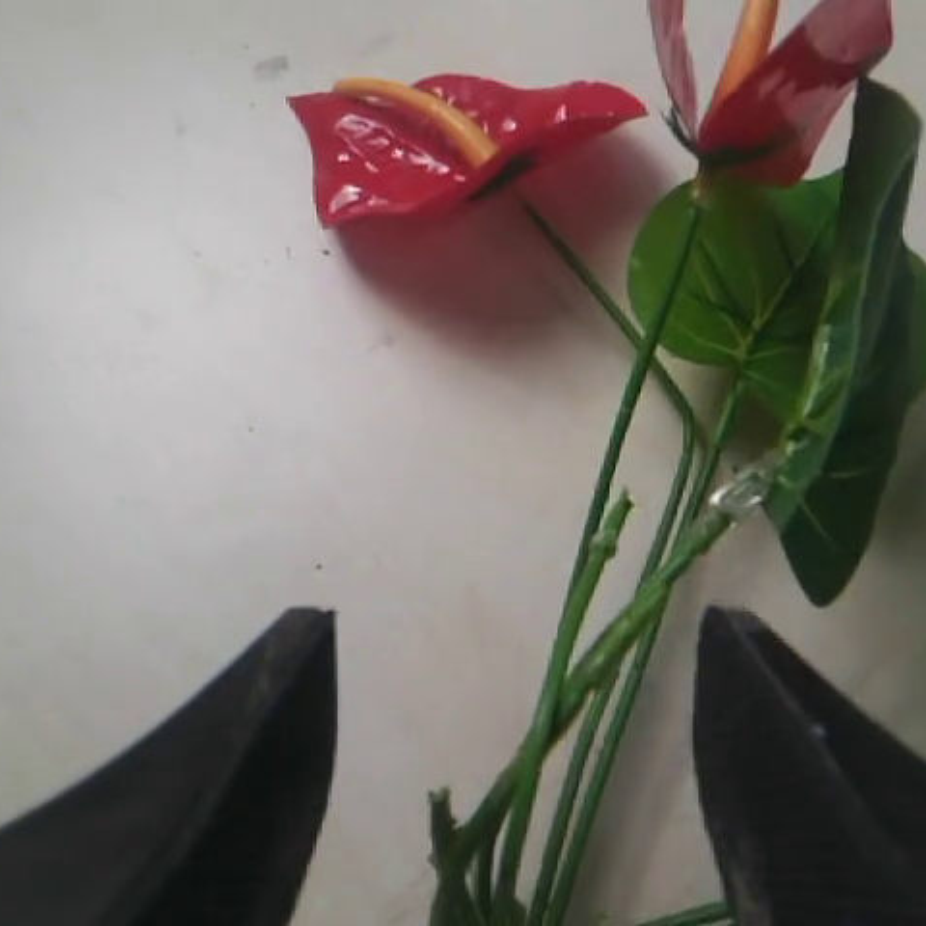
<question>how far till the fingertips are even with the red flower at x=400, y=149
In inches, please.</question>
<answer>Approximately 6.0 inches.</answer>
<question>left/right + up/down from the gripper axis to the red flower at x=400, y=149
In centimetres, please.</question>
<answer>Left by 2.9 centimetres; up by 5.2 centimetres.</answer>
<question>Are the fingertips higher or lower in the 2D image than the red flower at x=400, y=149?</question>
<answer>Lower.</answer>
